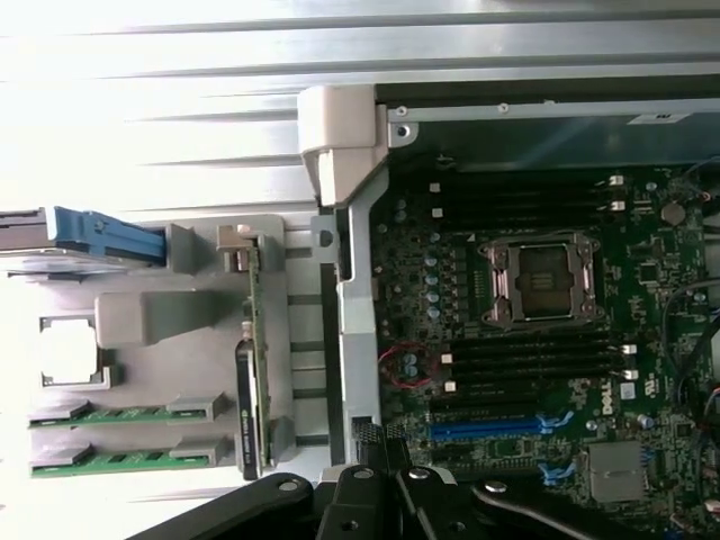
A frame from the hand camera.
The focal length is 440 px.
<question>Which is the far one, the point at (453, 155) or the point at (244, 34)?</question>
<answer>As for the point at (453, 155) and the point at (244, 34), the farther away is the point at (244, 34).</answer>
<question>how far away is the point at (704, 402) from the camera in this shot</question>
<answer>The estimated depth of the point at (704, 402) from the camera is 14.3 in.</answer>
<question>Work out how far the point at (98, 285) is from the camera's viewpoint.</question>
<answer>The range from the camera to the point at (98, 285) is 14.3 in.</answer>
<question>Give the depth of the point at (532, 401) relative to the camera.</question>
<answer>The point at (532, 401) has a depth from the camera of 14.2 in.</answer>
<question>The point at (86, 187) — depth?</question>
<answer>The depth of the point at (86, 187) is 14.7 in.</answer>
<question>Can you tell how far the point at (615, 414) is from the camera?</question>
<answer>The distance between the lens and the point at (615, 414) is 14.4 in.</answer>
